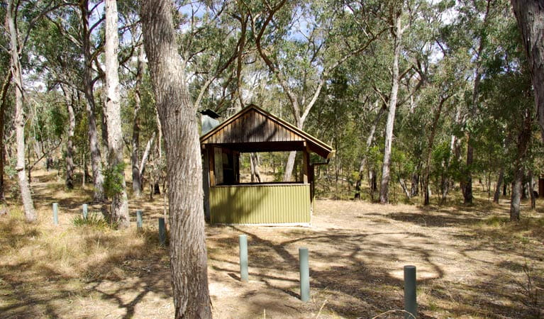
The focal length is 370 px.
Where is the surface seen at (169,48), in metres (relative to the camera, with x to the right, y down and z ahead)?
(-0.97, -1.05, 3.51)

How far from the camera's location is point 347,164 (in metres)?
27.6

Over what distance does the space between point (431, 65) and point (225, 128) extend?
1915 cm

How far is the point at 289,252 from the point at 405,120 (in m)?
22.8

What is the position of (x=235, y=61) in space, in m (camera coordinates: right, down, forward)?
(-2.28, -6.20, 23.52)

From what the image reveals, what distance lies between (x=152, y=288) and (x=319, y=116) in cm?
2248

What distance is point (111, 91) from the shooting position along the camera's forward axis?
10320 mm

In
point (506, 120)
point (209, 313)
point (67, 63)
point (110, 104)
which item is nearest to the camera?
point (209, 313)

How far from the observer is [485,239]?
1049 cm

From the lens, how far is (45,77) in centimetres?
2508

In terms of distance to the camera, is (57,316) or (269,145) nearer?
(57,316)

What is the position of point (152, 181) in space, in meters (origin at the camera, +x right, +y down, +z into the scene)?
(-6.80, 1.27, 21.12)

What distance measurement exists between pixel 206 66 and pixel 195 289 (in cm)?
2357

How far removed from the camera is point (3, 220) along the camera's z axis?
10766 millimetres

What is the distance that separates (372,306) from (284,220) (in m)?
7.38

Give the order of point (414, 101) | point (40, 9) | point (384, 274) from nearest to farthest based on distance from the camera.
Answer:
point (384, 274) → point (40, 9) → point (414, 101)

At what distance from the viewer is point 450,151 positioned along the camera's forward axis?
2092 centimetres

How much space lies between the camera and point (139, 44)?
2083 centimetres

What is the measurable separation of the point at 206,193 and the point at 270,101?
78.9 ft

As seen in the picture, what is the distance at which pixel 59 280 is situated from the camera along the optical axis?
6414 millimetres

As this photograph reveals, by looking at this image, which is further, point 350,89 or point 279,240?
point 350,89

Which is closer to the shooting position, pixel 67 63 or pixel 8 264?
pixel 8 264

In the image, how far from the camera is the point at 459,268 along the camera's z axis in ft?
24.0
